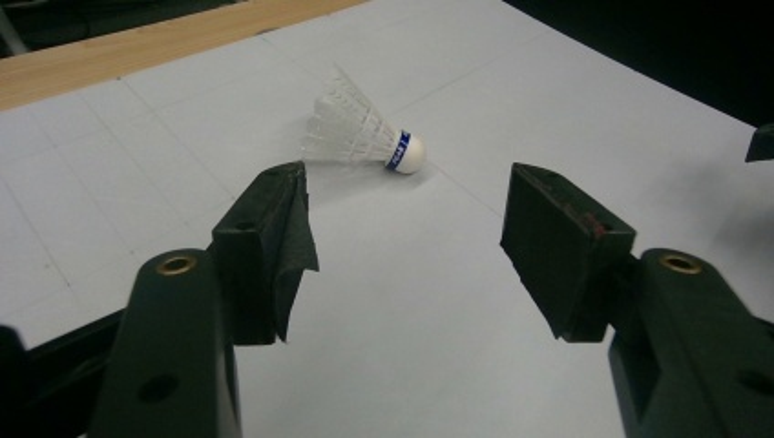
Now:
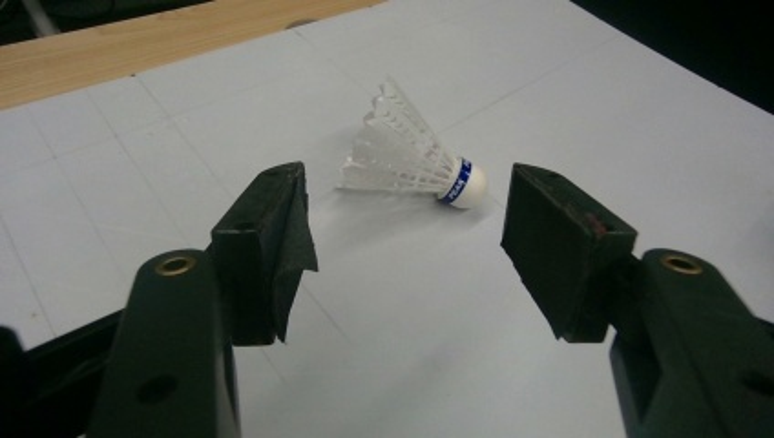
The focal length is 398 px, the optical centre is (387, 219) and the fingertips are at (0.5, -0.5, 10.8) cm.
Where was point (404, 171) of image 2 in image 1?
[355, 144]
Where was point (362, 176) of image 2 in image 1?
[319, 149]
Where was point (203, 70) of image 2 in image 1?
[181, 71]
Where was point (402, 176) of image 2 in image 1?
[353, 148]
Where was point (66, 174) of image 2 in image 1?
[65, 159]
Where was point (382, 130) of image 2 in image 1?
[336, 113]
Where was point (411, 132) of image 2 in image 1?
[361, 113]
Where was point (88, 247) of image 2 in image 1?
[89, 214]
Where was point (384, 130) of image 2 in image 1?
[338, 113]
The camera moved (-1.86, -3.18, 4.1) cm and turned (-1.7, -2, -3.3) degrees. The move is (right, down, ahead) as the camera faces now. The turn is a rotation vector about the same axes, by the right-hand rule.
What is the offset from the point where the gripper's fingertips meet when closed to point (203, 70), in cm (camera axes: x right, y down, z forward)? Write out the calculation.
In image 1: (181, 71)
Lens distortion: small
Without the rotation = (181, 71) rotated by (1.7, 2, 3.3) degrees = (205, 49)
Disparity in y = 49 − 70 = -21 px
Pixels from centre = 49 − 219 = -170 px
Depth = (focal length × move down − pixels from centre × move ahead) ÷ disparity = (398 × (-3.18) − (-170) × 4.1) ÷ (-21) = (-1265.64 − (-697)) ÷ (-21) = -568.64 ÷ (-21) = 27.1 cm
Right of the camera ≈ -12.7 cm
Down from the camera ≈ -10.2 cm
Offset = (right, down, depth) − fingertips = (-12.7, -10.2, 27.1) − (0.5, -0.5, 10.8) = (-13.2, -9.7, 16.3) cm
Would closing now pinch that exact spot? no
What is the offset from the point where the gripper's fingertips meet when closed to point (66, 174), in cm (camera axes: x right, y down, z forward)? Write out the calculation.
In image 1: (65, 159)
Lens distortion: small
Without the rotation = (65, 159) rotated by (1.7, 2, 3.3) degrees = (90, 131)
Disparity in y = 131 − 174 = -43 px
Pixels from centre = 131 − 219 = -88 px
Depth = (focal length × move down − pixels from centre × move ahead) ÷ disparity = (398 × (-3.18) − (-88) × 4.1) ÷ (-43) = (-1265.64 − (-360.8)) ÷ (-43) = -904.84 ÷ (-43) = 21.0 cm
Right of the camera ≈ -17.2 cm
Down from the camera ≈ -2.4 cm
Offset = (right, down, depth) − fingertips = (-17.2, -2.4, 21.0) − (0.5, -0.5, 10.8) = (-17.7, -1.9, 10.2) cm
Would closing now pinch that exact spot? no
